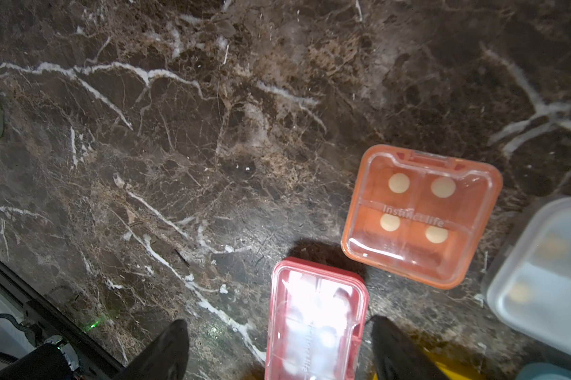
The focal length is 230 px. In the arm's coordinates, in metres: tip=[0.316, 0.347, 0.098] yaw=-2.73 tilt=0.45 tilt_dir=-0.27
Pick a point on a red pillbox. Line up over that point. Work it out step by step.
Red pillbox: pixel (315, 325)
Spot straight below the gripper: (320, 252)
Offset right in the picture ≈ 0.001 m
Offset up in the picture ≈ -0.047 m
Picture right, in the arm's axes = (cos(yaw), sin(yaw)) = (cos(-2.73), sin(-2.73)) = (-0.916, -0.400)
Picture up, in the arm's axes = (-sin(yaw), cos(yaw)) = (0.400, -0.916)
Move = offset right × picture right + offset up × picture up = 0.001 × (-0.916, -0.400) + (-0.047) × (0.400, -0.916) = (-0.020, 0.043) m
New position = tip + move = (0.316, 0.347) + (-0.020, 0.043) = (0.296, 0.390) m
Distance to move = √((-0.020)² + 0.043²) = 0.047 m
Lined up before moving (within 0.02 m)? 0.047 ≥ 0.02, so no
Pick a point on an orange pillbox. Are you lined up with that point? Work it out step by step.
Orange pillbox: pixel (420, 217)
Spot straight below the gripper: (320, 252)
Offset right in the picture ≈ 0.060 m
Offset up in the picture ≈ 0.034 m
Picture right, in the arm's axes = (cos(yaw), sin(yaw)) = (cos(-2.73), sin(-2.73)) = (-0.916, -0.400)
Picture up, in the arm's axes = (-sin(yaw), cos(yaw)) = (0.400, -0.916)
Move = offset right × picture right + offset up × picture up = 0.060 × (-0.916, -0.400) + 0.034 × (0.400, -0.916) = (-0.041, -0.055) m
New position = tip + move = (0.316, 0.347) + (-0.041, -0.055) = (0.275, 0.292) m
Distance to move = √((-0.041)² + (-0.055)²) = 0.069 m
Lined up (within 0.02 m)? 0.069 ≥ 0.02, so no
